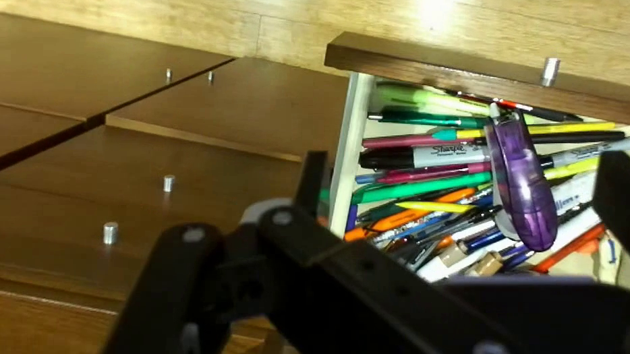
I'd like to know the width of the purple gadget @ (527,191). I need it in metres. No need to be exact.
0.04

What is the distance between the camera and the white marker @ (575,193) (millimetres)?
455

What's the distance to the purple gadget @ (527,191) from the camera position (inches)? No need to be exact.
16

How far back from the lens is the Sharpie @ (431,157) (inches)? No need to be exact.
18

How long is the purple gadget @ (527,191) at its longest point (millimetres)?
117

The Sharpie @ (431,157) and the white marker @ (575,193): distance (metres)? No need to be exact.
0.14

